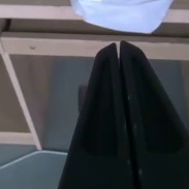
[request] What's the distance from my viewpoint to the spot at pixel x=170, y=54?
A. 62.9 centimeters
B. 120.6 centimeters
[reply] A. 62.9 centimeters
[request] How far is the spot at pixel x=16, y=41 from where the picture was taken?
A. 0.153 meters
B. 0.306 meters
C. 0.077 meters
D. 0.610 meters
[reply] D. 0.610 meters
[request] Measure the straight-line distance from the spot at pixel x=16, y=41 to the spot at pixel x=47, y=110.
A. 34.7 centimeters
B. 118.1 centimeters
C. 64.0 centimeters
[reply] C. 64.0 centimeters
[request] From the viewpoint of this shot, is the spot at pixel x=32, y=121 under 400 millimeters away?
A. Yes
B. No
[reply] B. No
